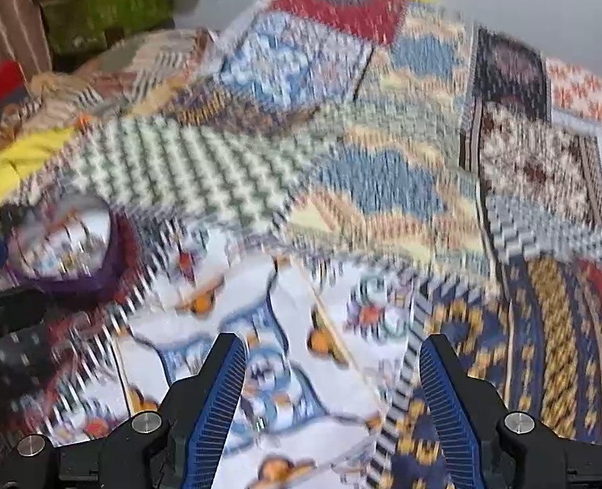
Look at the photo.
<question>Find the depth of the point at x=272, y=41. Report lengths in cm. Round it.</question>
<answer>~61 cm</answer>
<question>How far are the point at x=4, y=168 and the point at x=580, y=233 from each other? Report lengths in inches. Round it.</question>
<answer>~30 in</answer>
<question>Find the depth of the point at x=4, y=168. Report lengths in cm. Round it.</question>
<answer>~47 cm</answer>
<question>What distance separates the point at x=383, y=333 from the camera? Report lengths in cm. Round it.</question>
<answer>~25 cm</answer>
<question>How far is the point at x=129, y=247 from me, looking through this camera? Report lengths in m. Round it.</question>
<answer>~0.32 m</answer>
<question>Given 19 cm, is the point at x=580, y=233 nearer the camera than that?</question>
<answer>no</answer>
